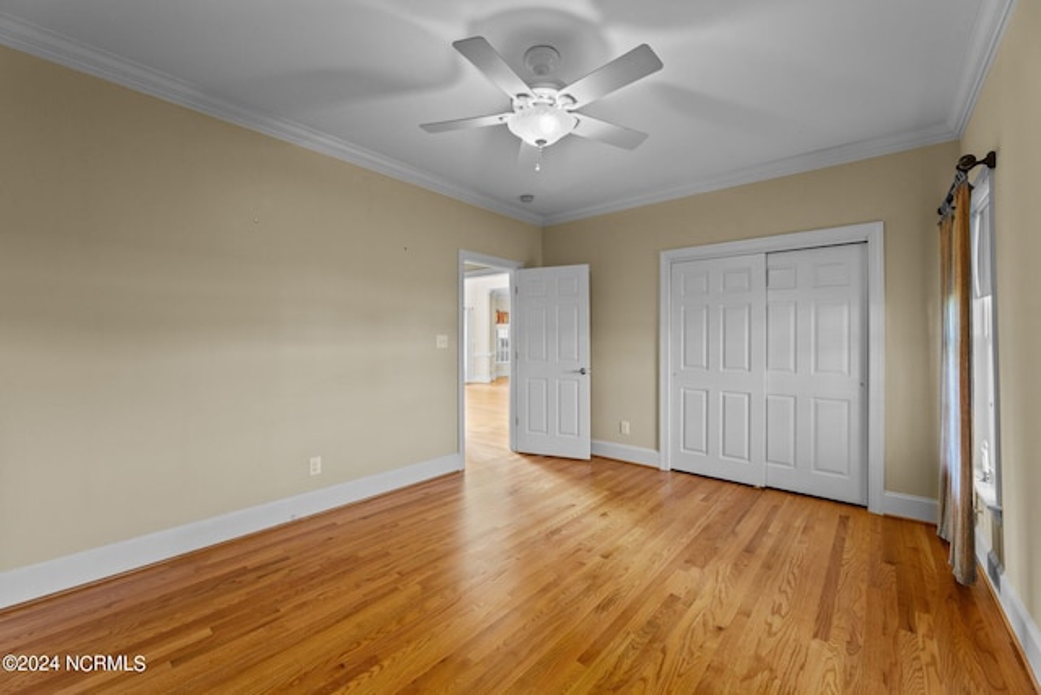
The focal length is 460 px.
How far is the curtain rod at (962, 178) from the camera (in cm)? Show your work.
Edges: (936, 211), (996, 152)
Physical span ≈ 40.9 cm
Span in pixels = sqrt((996 - 936)^2 + (211 - 152)^2) = 84 px
Distance = focal length * physical span / span in pixels = 460 * 40.9 / 84 = 224.0 cm
